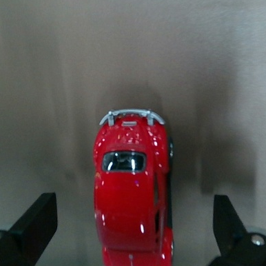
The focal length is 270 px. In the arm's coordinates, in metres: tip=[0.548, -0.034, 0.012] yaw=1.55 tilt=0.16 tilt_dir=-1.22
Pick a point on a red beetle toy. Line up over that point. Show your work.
Red beetle toy: at (132, 196)
Where the gripper would land: (137, 201)
Offset right in the image ≈ 0.004 m
Offset up in the image ≈ 0.020 m
Image right, in the arm's axes = (cos(yaw), sin(yaw)) = (cos(1.55), sin(1.55)) = (0.021, 1.000)
Image up, in the arm's axes = (-sin(yaw), cos(yaw)) = (-1.000, 0.021)
Move = offset right × image right + offset up × image up = 0.004 × (0.021, 1.000) + 0.020 × (-1.000, 0.021) = (-0.020, 0.004) m
Goal = tip + move = (0.548, -0.034) + (-0.020, 0.004) = (0.528, -0.030) m
Length of the move = √((-0.020)² + 0.004²) = 0.02040 m
Already lined up (within 0.02 m)? 0.02040 ≥ 0.02, so no
